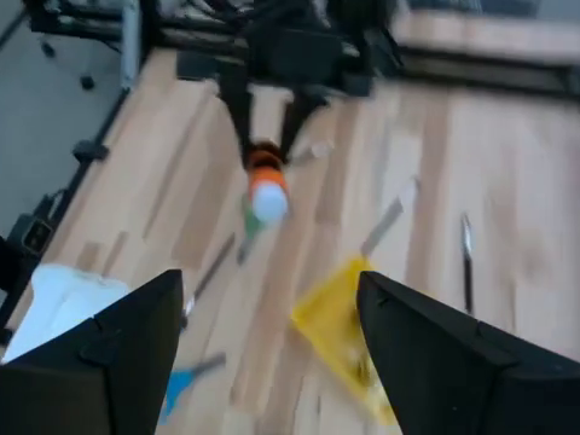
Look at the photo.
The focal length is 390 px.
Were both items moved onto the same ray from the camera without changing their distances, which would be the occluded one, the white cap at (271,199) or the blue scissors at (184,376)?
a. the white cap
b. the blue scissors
b
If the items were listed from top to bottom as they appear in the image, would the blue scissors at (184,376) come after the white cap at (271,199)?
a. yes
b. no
a
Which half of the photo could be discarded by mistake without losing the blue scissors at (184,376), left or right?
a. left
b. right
b
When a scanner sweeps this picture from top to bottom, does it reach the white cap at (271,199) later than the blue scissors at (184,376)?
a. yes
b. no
b
